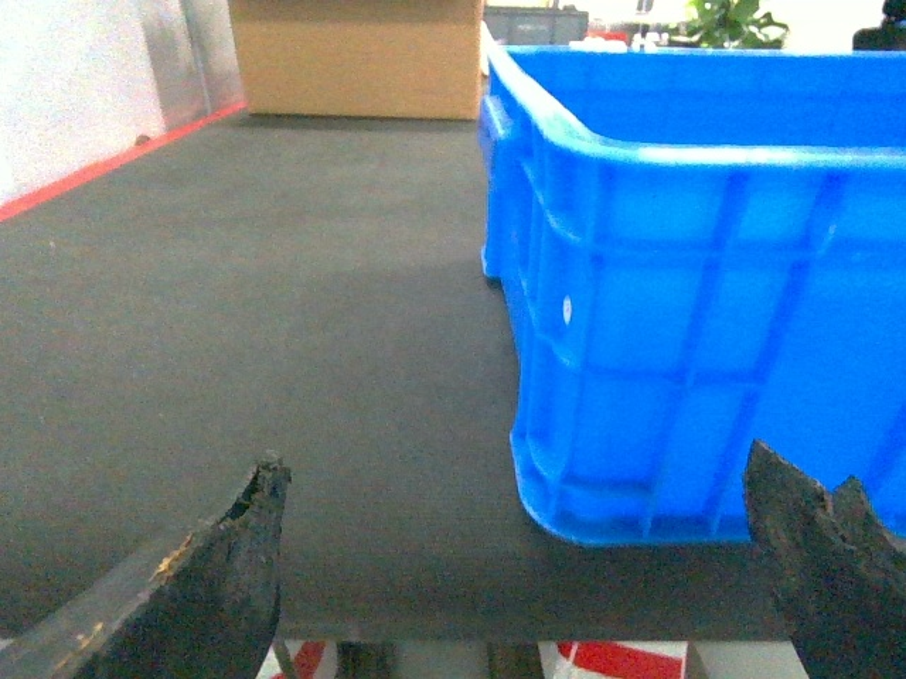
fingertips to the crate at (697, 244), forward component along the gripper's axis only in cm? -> 8.8
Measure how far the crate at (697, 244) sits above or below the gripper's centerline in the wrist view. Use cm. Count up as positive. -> +1.1
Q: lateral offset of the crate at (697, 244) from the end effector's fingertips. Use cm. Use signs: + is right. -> +6.1
